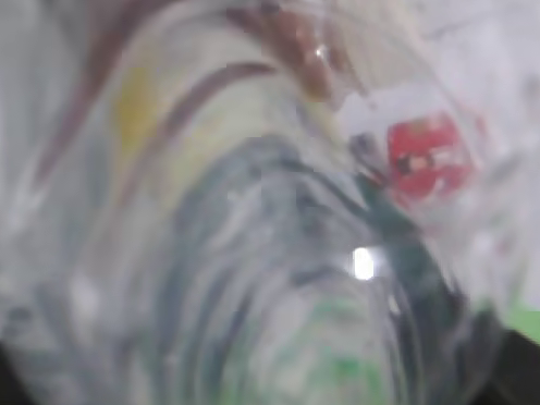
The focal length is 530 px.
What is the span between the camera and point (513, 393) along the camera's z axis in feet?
0.219

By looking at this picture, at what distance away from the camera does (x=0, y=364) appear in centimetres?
7.5

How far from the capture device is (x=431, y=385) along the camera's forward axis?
9.0 centimetres

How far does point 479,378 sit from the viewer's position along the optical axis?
0.072m

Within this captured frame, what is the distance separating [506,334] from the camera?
0.082 metres
